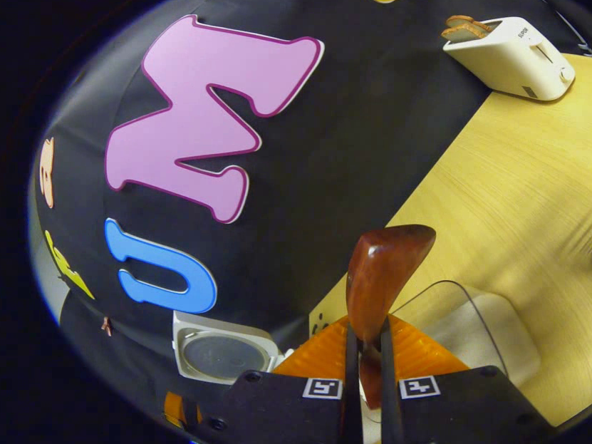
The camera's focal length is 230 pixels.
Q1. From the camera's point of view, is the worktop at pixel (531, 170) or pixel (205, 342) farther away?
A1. Pixel (205, 342)

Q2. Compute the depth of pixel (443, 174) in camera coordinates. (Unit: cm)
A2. Roughly 39.2 cm

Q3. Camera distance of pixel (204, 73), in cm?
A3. Roughly 25.0 cm

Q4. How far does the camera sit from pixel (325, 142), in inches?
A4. Roughly 14.2 in

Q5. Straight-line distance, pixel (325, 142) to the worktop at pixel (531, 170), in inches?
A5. Roughly 13.3 in

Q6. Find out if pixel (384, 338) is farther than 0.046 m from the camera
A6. Yes

